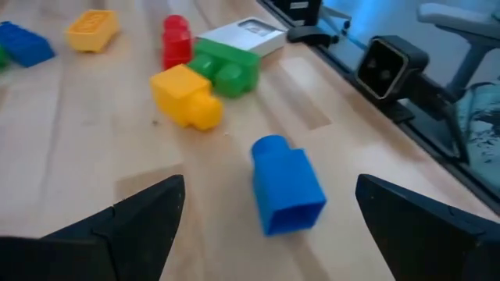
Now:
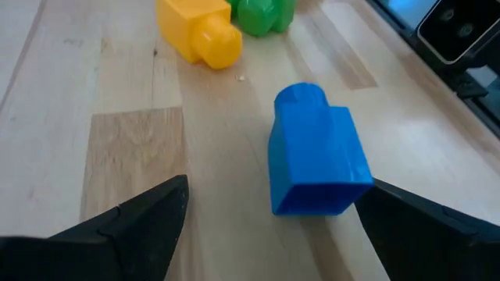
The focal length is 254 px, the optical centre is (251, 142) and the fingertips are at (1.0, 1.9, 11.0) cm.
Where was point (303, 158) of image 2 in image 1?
[277, 192]
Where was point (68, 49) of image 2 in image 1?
[86, 129]
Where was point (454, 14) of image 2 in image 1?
[376, 63]
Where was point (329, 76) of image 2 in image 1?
[292, 121]
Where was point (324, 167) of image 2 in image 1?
[291, 195]
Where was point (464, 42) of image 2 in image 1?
[387, 83]
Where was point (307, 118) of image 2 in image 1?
[276, 162]
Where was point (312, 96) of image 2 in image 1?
[278, 144]
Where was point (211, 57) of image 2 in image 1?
[199, 123]
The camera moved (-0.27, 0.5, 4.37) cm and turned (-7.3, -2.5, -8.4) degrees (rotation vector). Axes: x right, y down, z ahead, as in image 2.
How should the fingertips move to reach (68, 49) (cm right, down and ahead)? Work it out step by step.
Same point in image 1: (86, 129)
Lens distortion: small
Without the rotation = (86, 129) rotated by (7.3, 2.5, 8.4) degrees = (104, 74)
Disparity in x = 104 − 68 = 36 px
Pixels from centre = 104 − 251 = -147 px
Depth = (focal length × move right − pixels from centre × move ahead) / disparity = (254 × (-0.27) − (-147) × 4.37) / 36 = (-68.58 − (-642.39)) / 36 = 573.81 / 36 = 15.9 cm
Right of the camera ≈ -11.6 cm
Down from the camera ≈ -5.9 cm
From the fingertips = (right, down, depth) − fingertips = (-11.6, -5.9, 15.9) − (1.0, 1.9, 11.0) = (-12.6, -7.8, 4.9) cm
Between the fingers? no
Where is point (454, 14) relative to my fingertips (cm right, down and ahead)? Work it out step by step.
Same point in image 1: (376, 63)
Lens distortion: small
Without the rotation = (376, 63) rotated by (7.3, 2.5, 8.4) degrees = (410, 45)
Disparity in x = 410 − 454 = -44 px
Pixels from centre = 410 − 251 = 159 px
Depth = (focal length × move right − pixels from centre × move ahead) / disparity = (254 × (-0.27) − 159 × 4.37) / (-44) = (-68.58 − 694.83) / (-44) = -763.41 / (-44) = 17.4 cm
Right of the camera ≈ 14.1 cm
Down from the camera ≈ -8.9 cm
From the fingertips = (right, down, depth) − fingertips = (14.1, -8.9, 17.4) − (1.0, 1.9, 11.0) = (13.1, -10.8, 6.4) cm
Between the fingers? no
